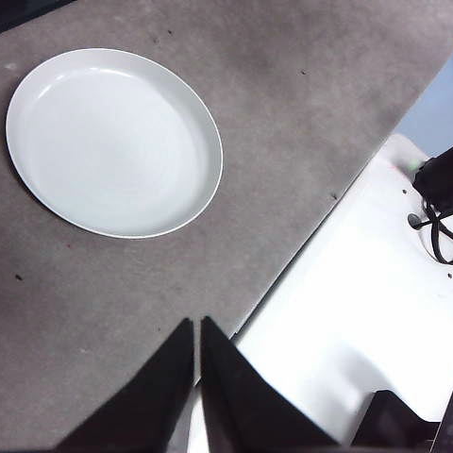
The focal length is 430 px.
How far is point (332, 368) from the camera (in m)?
0.382
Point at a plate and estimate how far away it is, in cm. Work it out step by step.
Pixel: (113, 141)
Opposite edges: (14, 93), (214, 193)
Apparent size = √((214 − 14)² + (193 − 93)²) = 224 px
Real size ≈ 18.7 cm
Depth = focal length × real size / apparent size = 430 × 18.7 / 224 = 35.9 cm
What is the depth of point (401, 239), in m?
0.471
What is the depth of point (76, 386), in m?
0.306
